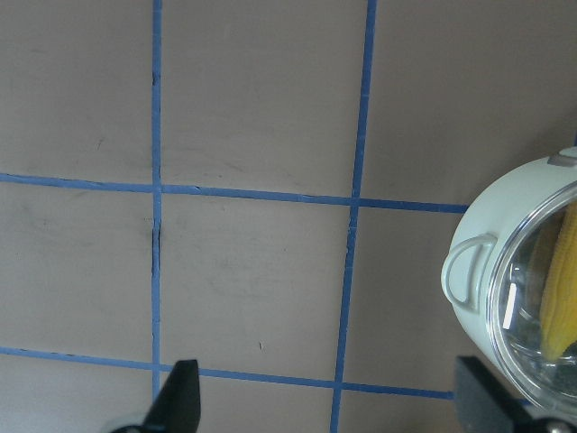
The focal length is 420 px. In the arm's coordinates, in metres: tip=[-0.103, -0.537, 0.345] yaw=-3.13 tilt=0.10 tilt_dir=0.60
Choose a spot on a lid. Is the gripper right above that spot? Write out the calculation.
Lid: at (532, 311)
Spot straight below the gripper: (326, 219)
Offset right in the picture ≈ 0.218 m
Offset up in the picture ≈ -0.090 m
Picture right, in the arm's axes = (cos(yaw), sin(yaw)) = (cos(-3.13), sin(-3.13)) = (-1.000, -0.012)
Picture up, in the arm's axes = (-sin(yaw), cos(yaw)) = (0.012, -1.000)
Move = offset right × picture right + offset up × picture up = 0.218 × (-1.000, -0.012) + (-0.090) × (0.012, -1.000) = (-0.219, 0.087) m
New position = tip + move = (-0.103, -0.537) + (-0.219, 0.087) = (-0.322, -0.450) m
Distance to move = √((-0.219)² + 0.087²) = 0.236 m
Lined up (within 0.02 m)? 0.236 ≥ 0.02, so no
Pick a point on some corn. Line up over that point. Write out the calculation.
Corn: at (557, 313)
Spot straight below the gripper: (326, 219)
Offset right in the picture ≈ 0.236 m
Offset up in the picture ≈ -0.085 m
Picture right, in the arm's axes = (cos(yaw), sin(yaw)) = (cos(-3.13), sin(-3.13)) = (-1.000, -0.012)
Picture up, in the arm's axes = (-sin(yaw), cos(yaw)) = (0.012, -1.000)
Move = offset right × picture right + offset up × picture up = 0.236 × (-1.000, -0.012) + (-0.085) × (0.012, -1.000) = (-0.237, 0.082) m
New position = tip + move = (-0.103, -0.537) + (-0.237, 0.082) = (-0.340, -0.455) m
Distance to move = √((-0.237)² + 0.082²) = 0.251 m
Lined up already (within 0.02 m)? 0.251 ≥ 0.02, so no
